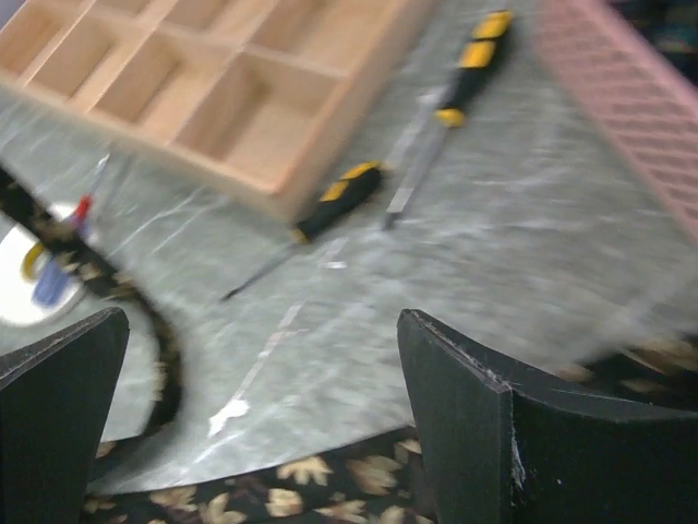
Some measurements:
the pink basket at (668, 131) lateral offset from jaws = right 8.8 inches
the wooden tray at (228, 86) lateral offset from jaws = left 1.6 inches
